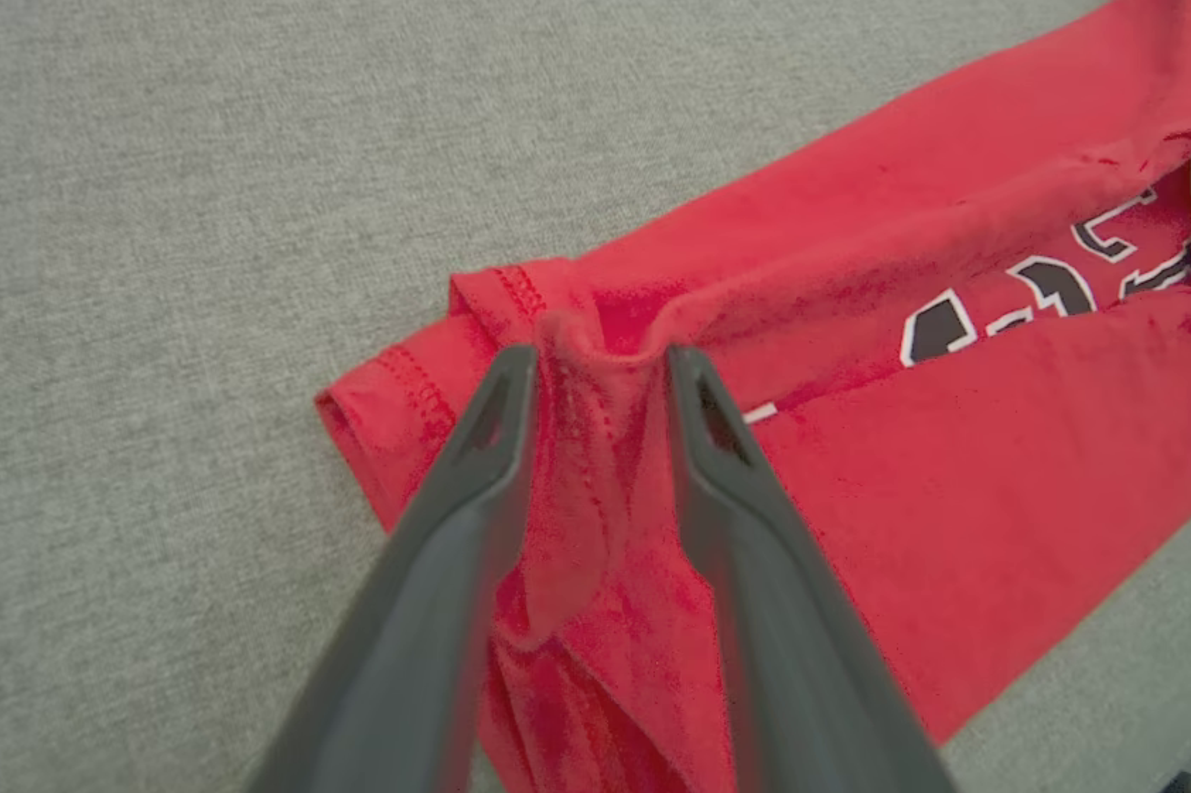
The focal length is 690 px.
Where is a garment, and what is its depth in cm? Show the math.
Location: (999, 429)
Endpoints: (830, 134), (1072, 626)
Size in the image = √((1072 − 830)² + (626 − 134)²) = 548 px
True size ≈ 15.4 cm
Depth = focal length × true size / size in the image = 690 × 15.4 / 548 = 19.4 cm
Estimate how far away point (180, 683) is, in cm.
12.0
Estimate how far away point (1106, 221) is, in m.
0.237
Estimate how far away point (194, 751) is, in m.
0.117
